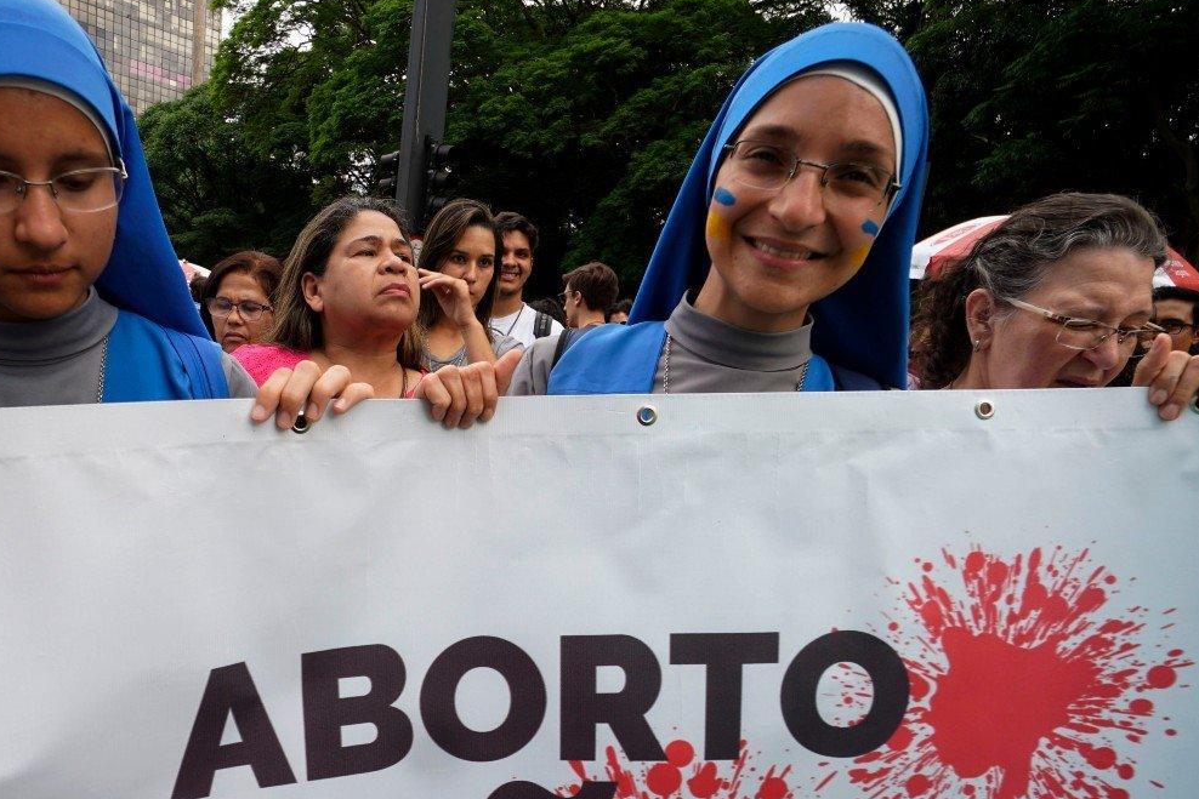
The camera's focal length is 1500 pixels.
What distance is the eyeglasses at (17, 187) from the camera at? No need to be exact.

~1.01 m

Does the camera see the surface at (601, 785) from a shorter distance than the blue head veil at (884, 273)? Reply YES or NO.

YES

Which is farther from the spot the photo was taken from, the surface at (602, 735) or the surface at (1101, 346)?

The surface at (1101, 346)

